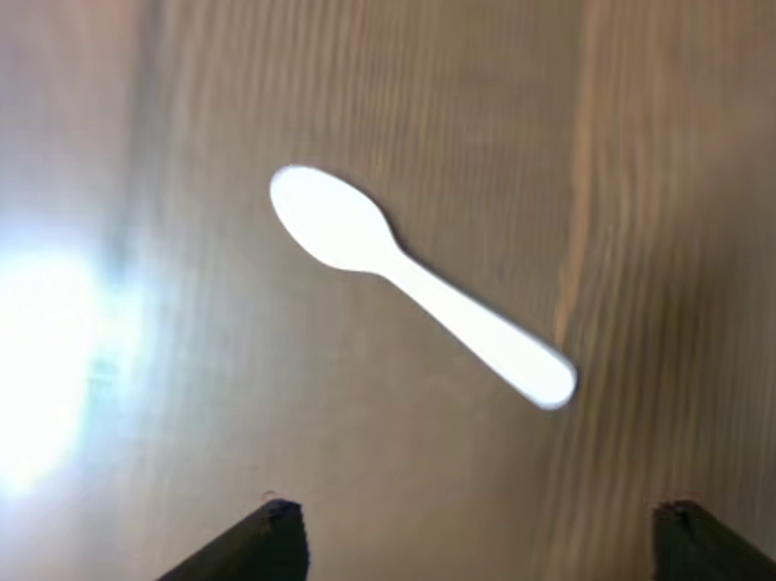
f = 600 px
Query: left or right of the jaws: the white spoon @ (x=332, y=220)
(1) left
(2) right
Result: 1
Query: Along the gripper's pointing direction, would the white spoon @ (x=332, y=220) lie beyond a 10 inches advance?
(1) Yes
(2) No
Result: 2
